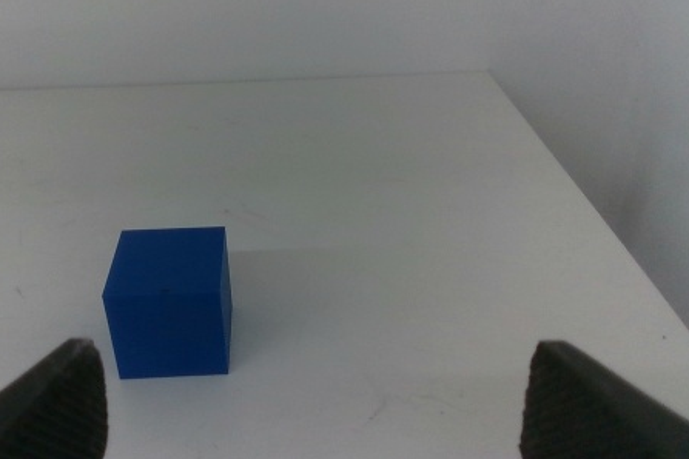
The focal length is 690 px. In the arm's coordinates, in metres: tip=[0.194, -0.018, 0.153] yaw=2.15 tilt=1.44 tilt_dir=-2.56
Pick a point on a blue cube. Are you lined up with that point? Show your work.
Blue cube: at (168, 301)
Going straight down, the gripper lands: below the picture
Offset right in the picture ~ -0.057 m
Offset up in the picture ~ 0.152 m
Picture right, in the arm's axes = (cos(yaw), sin(yaw)) = (cos(2.15), sin(2.15)) = (-0.547, 0.837)
Picture up, in the arm's axes = (-sin(yaw), cos(yaw)) = (-0.837, -0.547)
Move = offset right * picture right + offset up * picture up = -0.057 * (-0.547, 0.837) + 0.152 * (-0.837, -0.547) = (-0.096, -0.131) m
Goal = tip + move = (0.194, -0.018) + (-0.096, -0.131) = (0.098, -0.149) m
Length of the move = sqrt((-0.096)**2 + (-0.131)**2) = 0.162 m
Lined up (within 0.02 m)? 0.162 >= 0.02, so no
